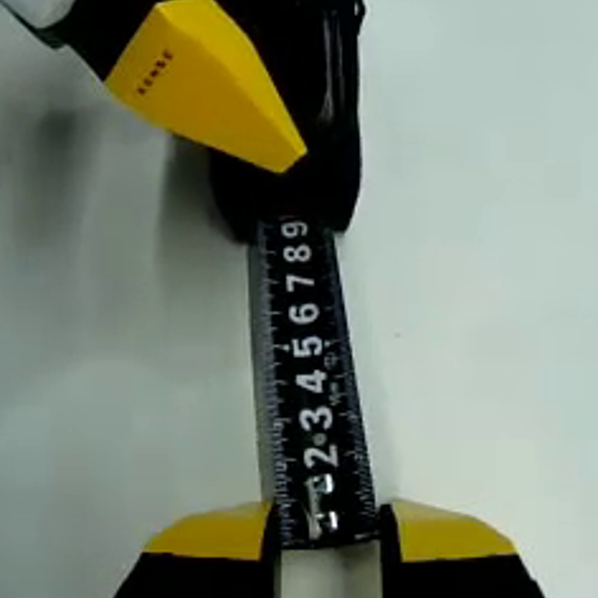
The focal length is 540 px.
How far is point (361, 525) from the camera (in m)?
0.112
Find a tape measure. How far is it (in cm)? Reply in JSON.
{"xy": [312, 439], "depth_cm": 12.3}
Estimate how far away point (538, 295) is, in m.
0.158
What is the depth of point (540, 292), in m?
0.158
